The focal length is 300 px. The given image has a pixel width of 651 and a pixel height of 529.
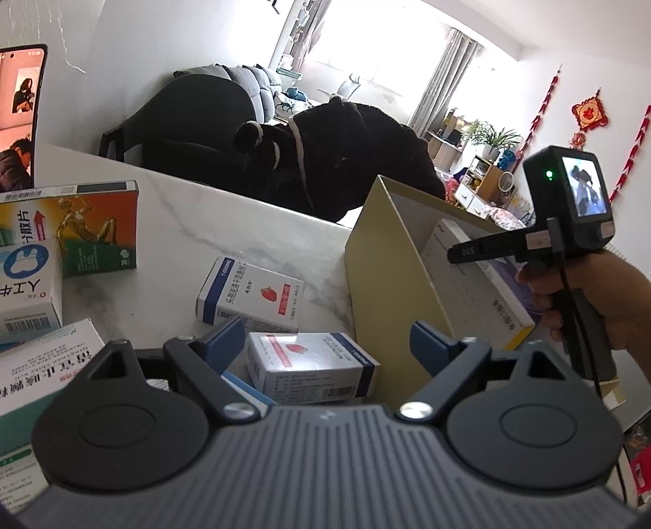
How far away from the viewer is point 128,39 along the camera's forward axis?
0.583 metres

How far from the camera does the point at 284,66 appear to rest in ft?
11.812

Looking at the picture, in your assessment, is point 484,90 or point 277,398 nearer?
point 277,398

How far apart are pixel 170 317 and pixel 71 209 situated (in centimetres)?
12.4

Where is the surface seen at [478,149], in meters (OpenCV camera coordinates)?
(1.850, -1.247, 3.233)

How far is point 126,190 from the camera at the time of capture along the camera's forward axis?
0.649ft

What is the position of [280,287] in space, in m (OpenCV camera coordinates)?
(-0.042, 0.032, 0.267)

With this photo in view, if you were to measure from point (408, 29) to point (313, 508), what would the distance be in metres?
4.968

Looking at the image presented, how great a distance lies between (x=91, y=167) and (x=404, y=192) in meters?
0.459

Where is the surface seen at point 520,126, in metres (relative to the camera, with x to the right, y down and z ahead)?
(2.266, -1.468, 2.804)

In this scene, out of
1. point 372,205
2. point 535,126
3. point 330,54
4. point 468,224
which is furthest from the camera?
point 330,54

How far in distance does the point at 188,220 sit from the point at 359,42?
454.5 cm

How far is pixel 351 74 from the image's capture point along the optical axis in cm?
389.0

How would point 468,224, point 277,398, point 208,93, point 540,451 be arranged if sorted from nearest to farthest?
point 540,451, point 277,398, point 468,224, point 208,93

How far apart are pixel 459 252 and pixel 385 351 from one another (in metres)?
0.114

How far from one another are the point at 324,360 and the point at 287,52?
4.399 metres

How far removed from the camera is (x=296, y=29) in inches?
129.19

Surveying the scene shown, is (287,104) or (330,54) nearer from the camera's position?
(287,104)

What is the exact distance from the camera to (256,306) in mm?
239

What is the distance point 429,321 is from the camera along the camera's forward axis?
0.179 meters

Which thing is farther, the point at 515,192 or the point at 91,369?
the point at 515,192

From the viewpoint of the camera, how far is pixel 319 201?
0.944 metres

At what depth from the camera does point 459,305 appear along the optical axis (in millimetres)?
332
